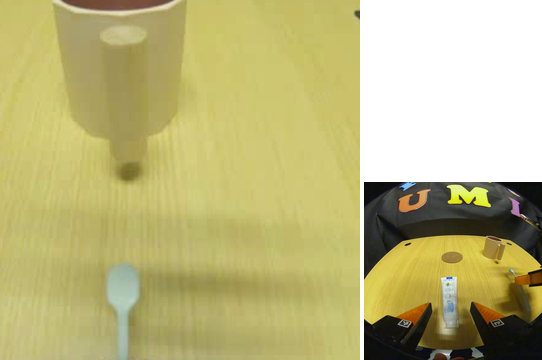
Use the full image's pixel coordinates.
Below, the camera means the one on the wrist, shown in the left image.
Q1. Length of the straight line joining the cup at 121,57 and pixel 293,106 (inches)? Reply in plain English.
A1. Best guess: 6.8 inches.

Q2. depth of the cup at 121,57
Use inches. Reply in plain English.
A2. 6.5 inches from the camera.

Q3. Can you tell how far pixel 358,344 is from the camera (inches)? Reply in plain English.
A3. Somewhere near 6.8 inches.

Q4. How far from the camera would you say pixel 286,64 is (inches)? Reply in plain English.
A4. About 13.4 inches.

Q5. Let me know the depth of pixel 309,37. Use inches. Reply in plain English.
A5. Close to 15.3 inches.

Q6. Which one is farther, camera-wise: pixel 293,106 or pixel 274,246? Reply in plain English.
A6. Pixel 293,106 is more distant.

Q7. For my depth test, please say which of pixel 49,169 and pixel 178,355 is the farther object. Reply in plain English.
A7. It would be pixel 49,169.

